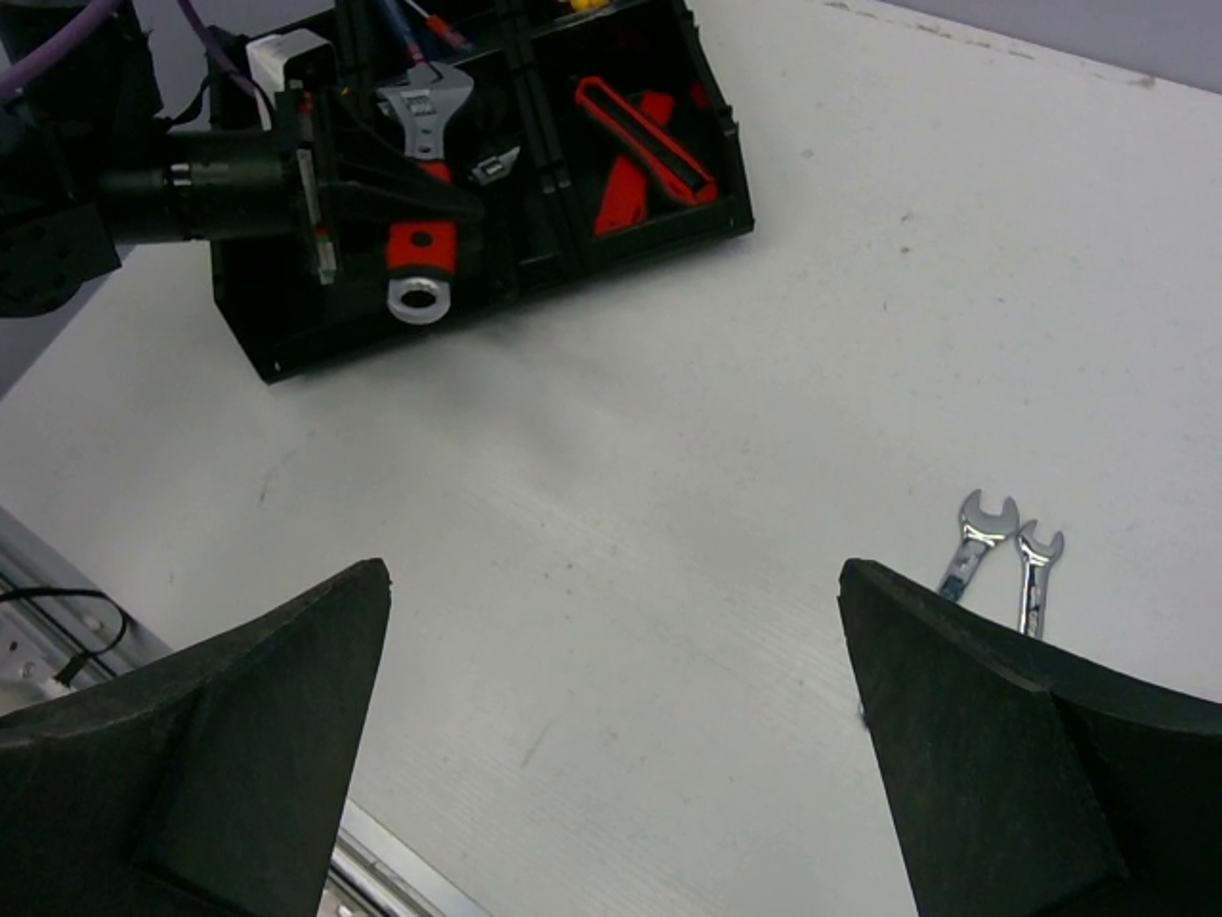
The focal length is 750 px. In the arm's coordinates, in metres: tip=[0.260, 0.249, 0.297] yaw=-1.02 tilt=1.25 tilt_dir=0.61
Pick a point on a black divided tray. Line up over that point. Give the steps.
Black divided tray: at (537, 247)
Going straight down, the gripper lands at: (709, 712)
Gap right in the picture ≈ -0.097 m
Gap up in the picture ≈ 0.301 m
Picture right, in the arm's axes = (cos(yaw), sin(yaw)) = (cos(-1.02), sin(-1.02)) = (0.523, -0.852)
Picture up, in the arm's axes = (-sin(yaw), cos(yaw)) = (0.852, 0.523)
Move = gap right · picture right + gap up · picture up = -0.097 · (0.523, -0.852) + 0.301 · (0.852, 0.523) = (0.206, 0.240) m
Goal = tip + move = (0.260, 0.249) + (0.206, 0.240) = (0.466, 0.489) m
Length of the move = √(0.206² + 0.240²) = 0.316 m
Lined up to begin with (within 0.02 m)? 0.316 ≥ 0.02, so no
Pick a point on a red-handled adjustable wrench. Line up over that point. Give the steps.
Red-handled adjustable wrench: at (422, 249)
Going straight down, the gripper lands at: (709, 712)
Gap right in the picture ≈ -0.128 m
Gap up in the picture ≈ 0.223 m
Picture right, in the arm's axes = (cos(yaw), sin(yaw)) = (cos(-1.02), sin(-1.02)) = (0.523, -0.852)
Picture up, in the arm's axes = (-sin(yaw), cos(yaw)) = (0.852, 0.523)
Move = gap right · picture right + gap up · picture up = -0.128 · (0.523, -0.852) + 0.223 · (0.852, 0.523) = (0.123, 0.226) m
Goal = tip + move = (0.260, 0.249) + (0.123, 0.226) = (0.383, 0.475) m
Length of the move = √(0.123² + 0.226²) = 0.257 m
Lined up to begin with (within 0.02 m)? 0.257 ≥ 0.02, so no
